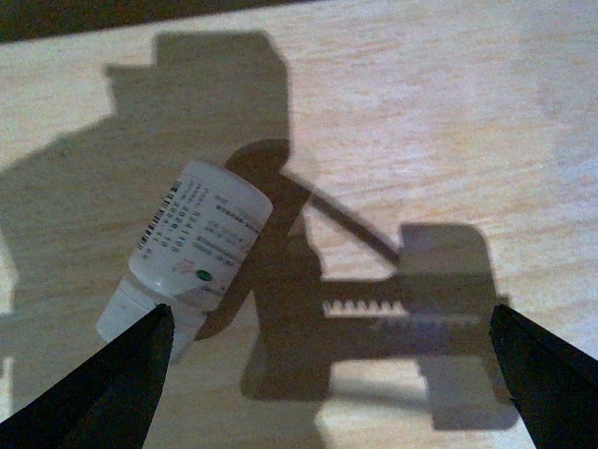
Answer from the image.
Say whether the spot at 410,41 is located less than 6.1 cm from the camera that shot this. no
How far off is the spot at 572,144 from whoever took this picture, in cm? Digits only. 13.9
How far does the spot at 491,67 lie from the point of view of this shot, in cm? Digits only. 14.4
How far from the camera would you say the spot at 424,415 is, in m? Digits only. 0.123
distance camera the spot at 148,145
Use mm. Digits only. 140
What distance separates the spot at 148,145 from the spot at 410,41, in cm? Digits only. 10.4
